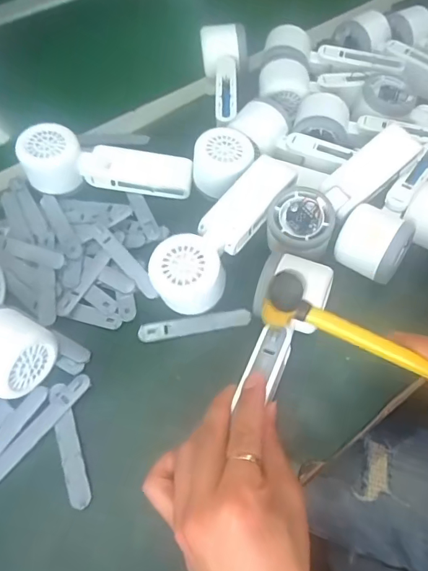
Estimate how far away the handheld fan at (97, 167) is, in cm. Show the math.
Edges: (17, 159), (192, 164)
True size ≈ 17.9 cm
Size in pixels = sqrt((192 - 17)^2 + (164 - 159)^2) = 175 px
Focal length ≈ 460 px
Depth = focal length * true size / size in pixels = 460 * 17.9 / 175 = 47.1 cm
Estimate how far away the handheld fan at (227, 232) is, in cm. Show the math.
Edges: (266, 155), (169, 308)
True size ≈ 16.3 cm
Size in pixels = sqrt((266 - 169)^2 + (308 - 155)^2) = 181 px
Depth = focal length * true size / size in pixels = 460 * 16.3 / 181 = 41.4 cm
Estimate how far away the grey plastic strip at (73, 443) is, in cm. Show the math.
Edges: (74, 378), (78, 510)
True size ≈ 9.8 cm
Size in pixels = sqrt((78 - 74)^2 + (510 - 378)^2) = 132 px
Depth = focal length * true size / size in pixels = 460 * 9.8 / 132 = 34.2 cm
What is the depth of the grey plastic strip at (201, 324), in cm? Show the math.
Edges: (137, 335), (251, 315)
True size ≈ 9.9 cm
Size in pixels = sqrt((251 - 137)^2 + (335 - 315)^2) = 116 px
Depth = focal length * true size / size in pixels = 460 * 9.9 / 116 = 39.3 cm
